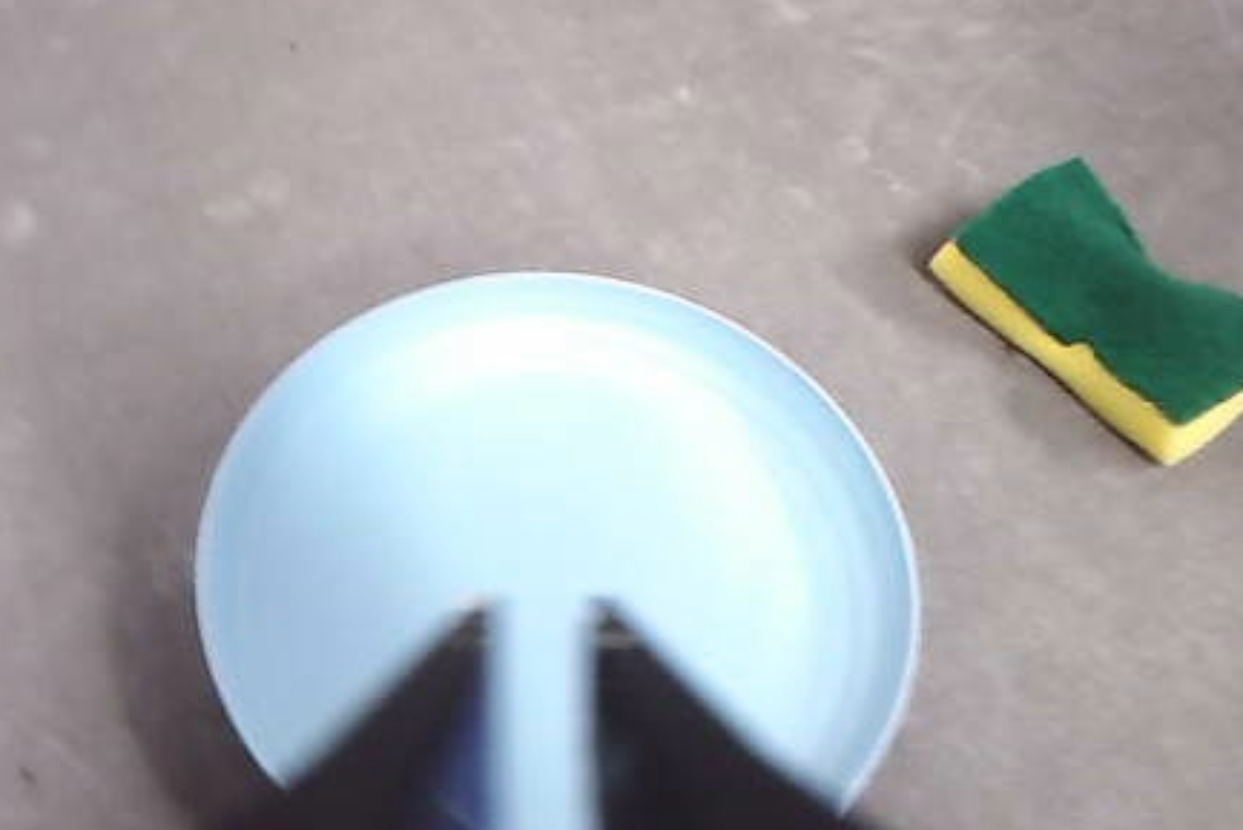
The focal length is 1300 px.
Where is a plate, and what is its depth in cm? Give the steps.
Location: (558, 549)
Endpoints: (234, 725), (865, 442)
Size in pixels = √((865 - 234)² + (725 - 442)²) = 692 px
True size ≈ 20.0 cm
Distance = focal length · true size / size in pixels = 1300 · 20.0 / 692 = 37.6 cm
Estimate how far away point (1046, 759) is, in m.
0.367
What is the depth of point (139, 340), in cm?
42.8
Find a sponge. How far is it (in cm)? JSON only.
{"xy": [1118, 308], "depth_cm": 42.5}
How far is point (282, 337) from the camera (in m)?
0.434
